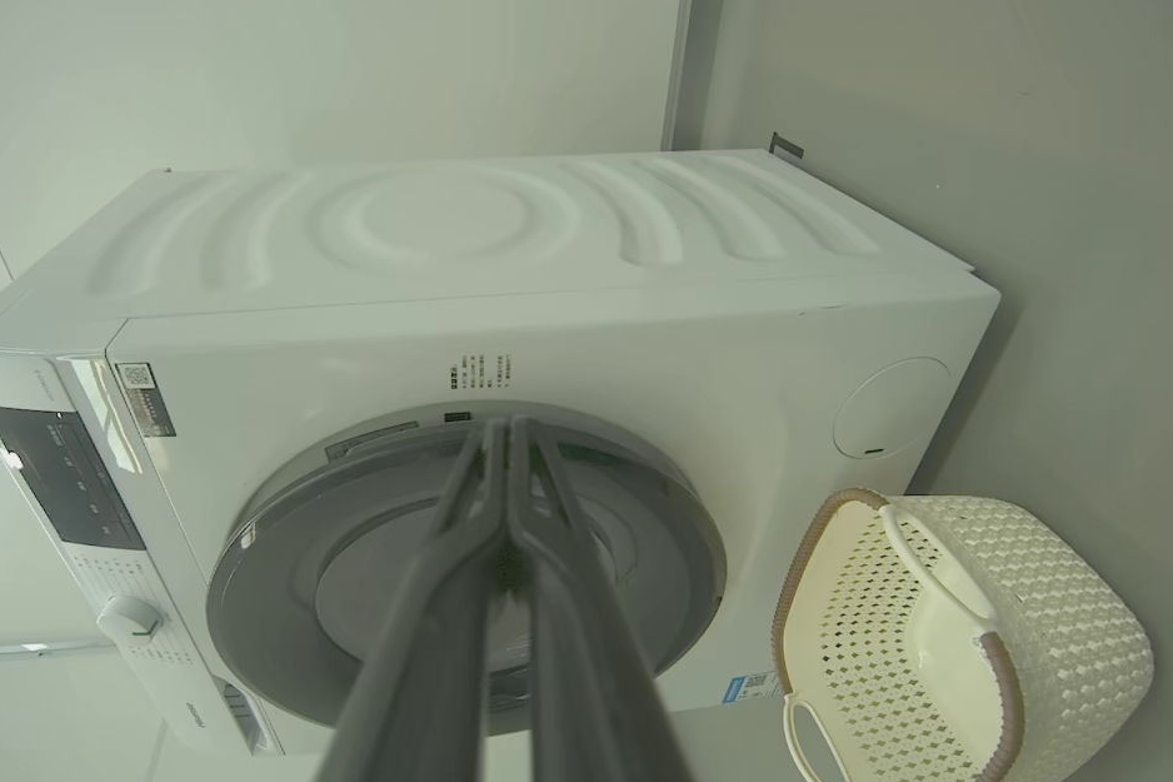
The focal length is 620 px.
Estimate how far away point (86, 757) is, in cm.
119.8
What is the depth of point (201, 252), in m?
0.53
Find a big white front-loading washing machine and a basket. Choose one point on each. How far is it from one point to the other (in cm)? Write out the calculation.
Big white front-loading washing machine: at (235, 369), depth ≈ 42.4 cm
Basket: at (936, 582), depth ≈ 40.8 cm
Difference across the image ≈ 49.3 cm
Depth difference = 42.4 - 40.8 = 1.6 cm
Straight-line distance = √(difference across the image² + depth difference²) = √(49.3² + 1.6²) = 49.3 cm
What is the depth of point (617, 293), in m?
0.48
